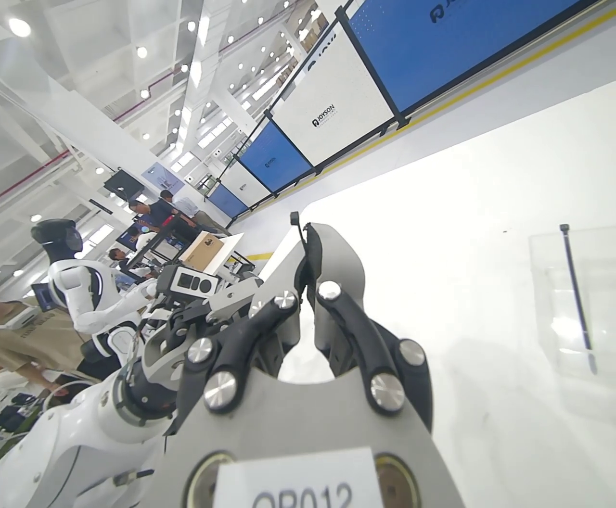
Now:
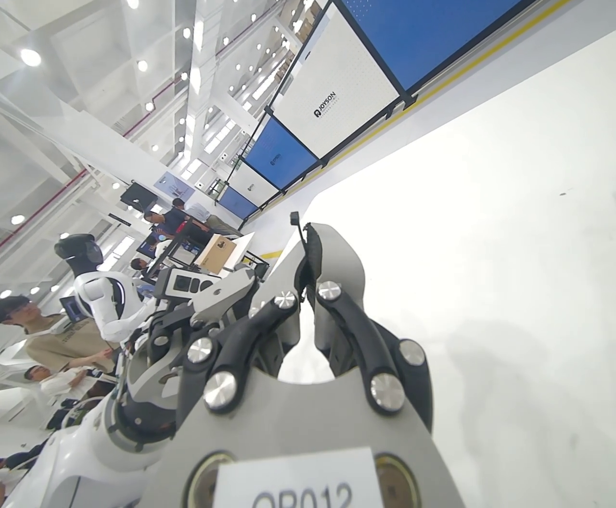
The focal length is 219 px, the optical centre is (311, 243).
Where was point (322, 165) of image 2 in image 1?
[316, 173]
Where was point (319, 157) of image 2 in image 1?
[314, 164]
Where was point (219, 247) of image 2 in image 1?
[206, 245]
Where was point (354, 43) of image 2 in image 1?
[356, 62]
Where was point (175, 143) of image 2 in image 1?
[168, 133]
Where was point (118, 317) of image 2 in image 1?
[94, 308]
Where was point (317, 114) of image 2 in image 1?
[315, 124]
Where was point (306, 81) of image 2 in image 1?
[307, 90]
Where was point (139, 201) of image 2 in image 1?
[124, 189]
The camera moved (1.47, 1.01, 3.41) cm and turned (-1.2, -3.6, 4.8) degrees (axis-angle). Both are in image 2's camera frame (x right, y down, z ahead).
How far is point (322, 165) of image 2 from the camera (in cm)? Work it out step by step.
Same point in image 1: (316, 173)
Lens distortion: small
With the camera's turn undone = (316, 173) rotated by (1.2, 3.6, -4.8) degrees = (324, 167)
Parallax in x = 324 - 322 = 2 px, too small to triangulate
Estimated depth ~ 312.1 cm
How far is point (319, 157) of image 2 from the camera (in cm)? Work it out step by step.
Same point in image 1: (314, 164)
Lens distortion: small
With the camera's turn undone = (314, 164) rotated by (1.2, 3.6, -4.8) degrees = (321, 158)
Parallax in x = 321 - 319 = 2 px, too small to triangulate
Estimated depth ~ 307.1 cm
